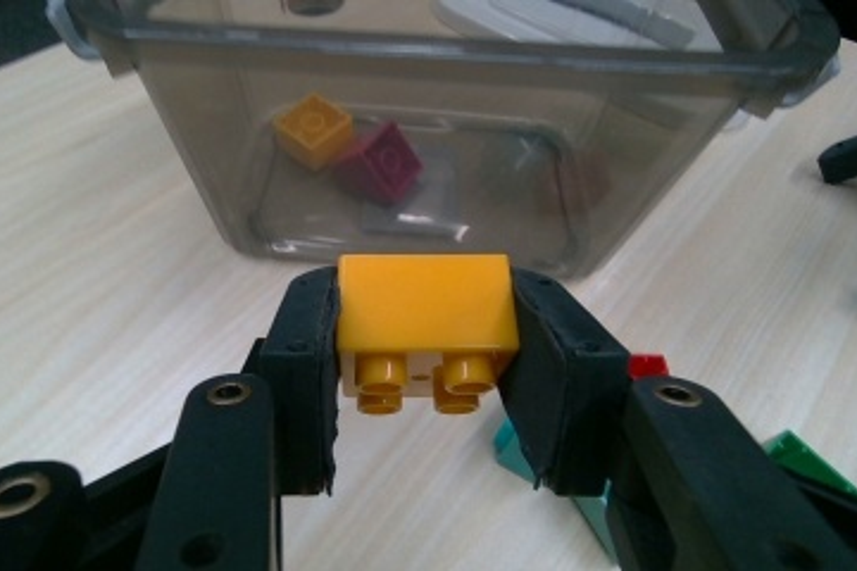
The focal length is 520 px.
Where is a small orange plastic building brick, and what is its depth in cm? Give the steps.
Pixel: (315, 132)
Edges: (294, 110), (336, 152)
Apparent size = √((336 − 294)² + (152 − 110)²) = 59 px
Real size ≈ 2.2 cm
Depth = focal length × real size / apparent size = 520 × 2.2 / 59 = 19.4 cm
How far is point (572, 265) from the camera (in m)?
0.245
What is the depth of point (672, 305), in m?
0.251
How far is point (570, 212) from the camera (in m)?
0.211
